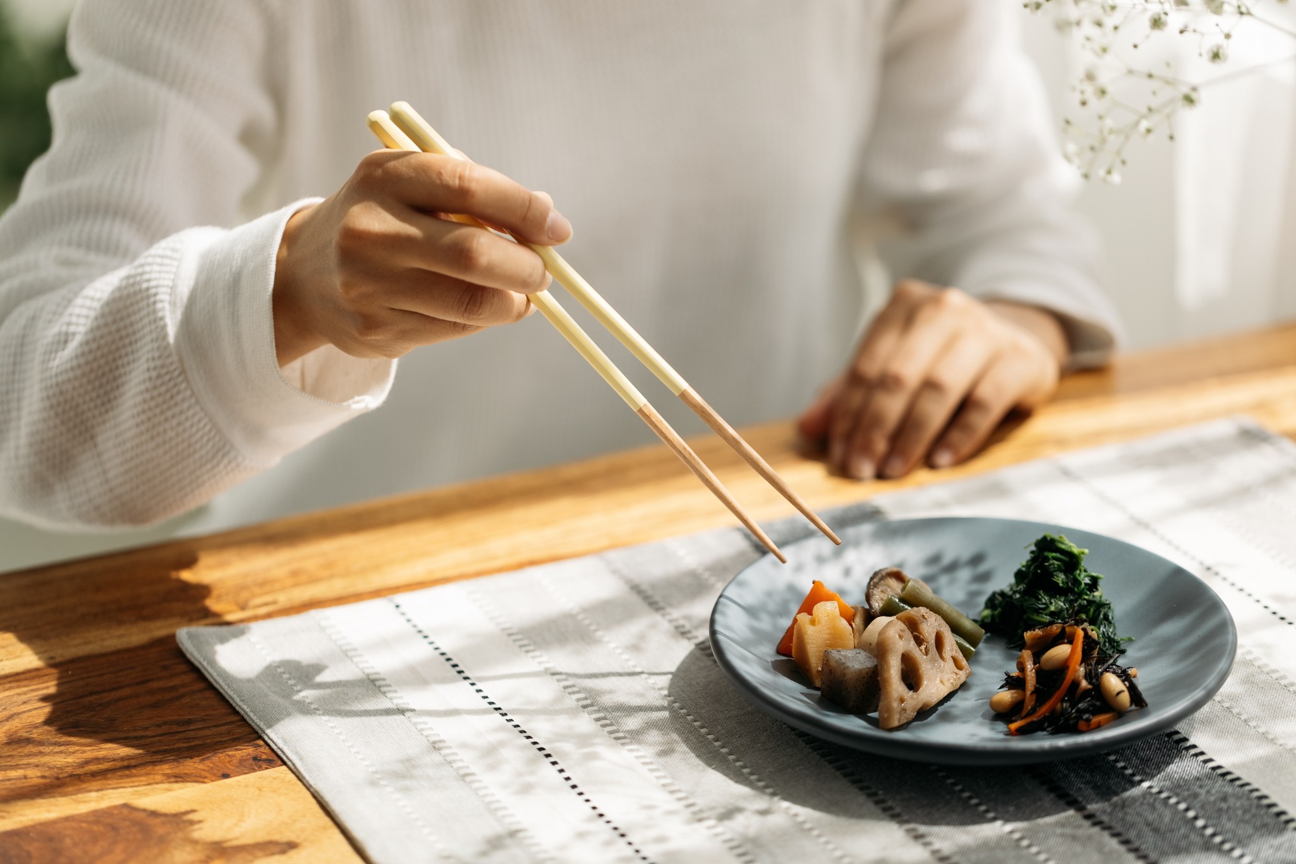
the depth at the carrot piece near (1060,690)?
695 mm
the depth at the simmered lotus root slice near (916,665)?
714 mm
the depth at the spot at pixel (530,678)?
789 mm
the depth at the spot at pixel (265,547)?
937 mm
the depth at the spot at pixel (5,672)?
811 mm
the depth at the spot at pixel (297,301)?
834 mm
